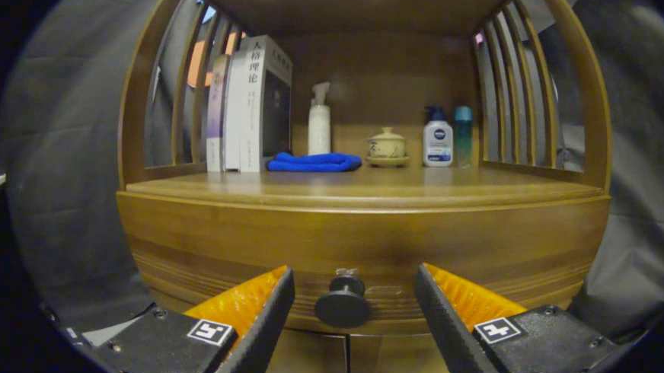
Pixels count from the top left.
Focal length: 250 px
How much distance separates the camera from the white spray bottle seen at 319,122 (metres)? 0.472 metres
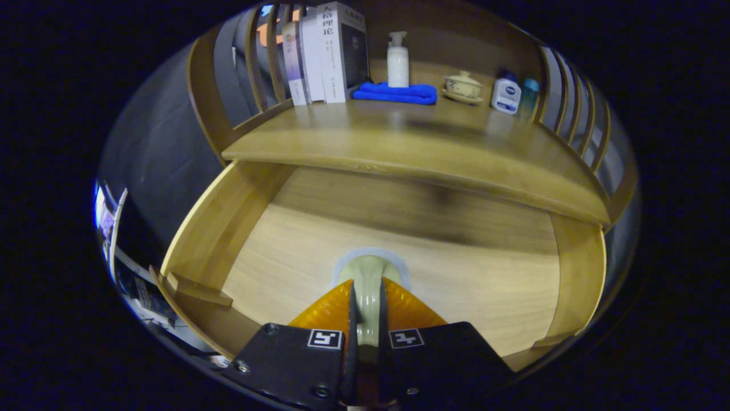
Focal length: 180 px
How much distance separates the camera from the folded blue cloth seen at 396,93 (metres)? 0.237 metres
